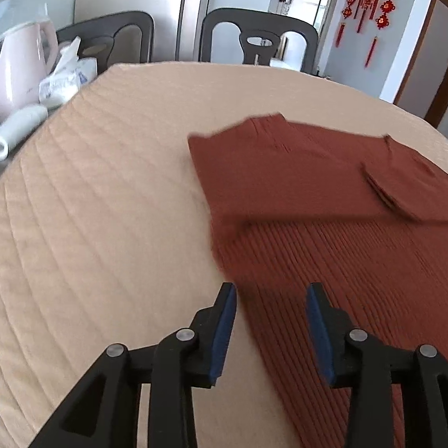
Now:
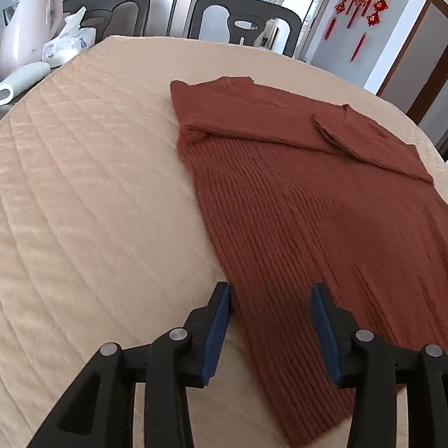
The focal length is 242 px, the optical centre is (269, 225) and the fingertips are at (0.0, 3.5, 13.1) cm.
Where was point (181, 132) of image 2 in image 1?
[213, 223]
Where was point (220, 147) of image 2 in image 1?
[263, 241]
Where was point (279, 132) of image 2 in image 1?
[330, 201]
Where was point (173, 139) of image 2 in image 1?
[201, 226]
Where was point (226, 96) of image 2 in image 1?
[257, 149]
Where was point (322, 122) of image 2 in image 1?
[374, 175]
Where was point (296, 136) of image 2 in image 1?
[350, 204]
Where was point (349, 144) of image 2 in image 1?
[405, 203]
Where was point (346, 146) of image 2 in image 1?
[404, 208]
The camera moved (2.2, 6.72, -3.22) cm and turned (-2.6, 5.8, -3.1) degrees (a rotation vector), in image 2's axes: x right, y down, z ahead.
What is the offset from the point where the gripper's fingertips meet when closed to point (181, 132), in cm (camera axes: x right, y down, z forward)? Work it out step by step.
In image 1: (213, 223)
Lens distortion: too large to triangulate
Depth by eye ≈ 18.2 cm
Right of the camera ≈ -7.4 cm
Down from the camera ≈ -7.8 cm
From the fingertips = (right, down, depth) − fingertips = (-7.4, -7.8, 18.2) − (0.0, 3.5, 13.1) = (-7.4, -11.3, 5.1) cm
Is that point where the fingertips would close? no
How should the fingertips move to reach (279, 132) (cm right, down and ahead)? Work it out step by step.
In image 1: (330, 201)
Lens distortion: too large to triangulate
Depth by eye ≈ 23.2 cm
Right of the camera ≈ 1.0 cm
Down from the camera ≈ -9.5 cm
From the fingertips = (right, down, depth) − fingertips = (1.0, -9.5, 23.2) − (0.0, 3.5, 13.1) = (1.0, -13.0, 10.1) cm
Is that point where the fingertips would close? no
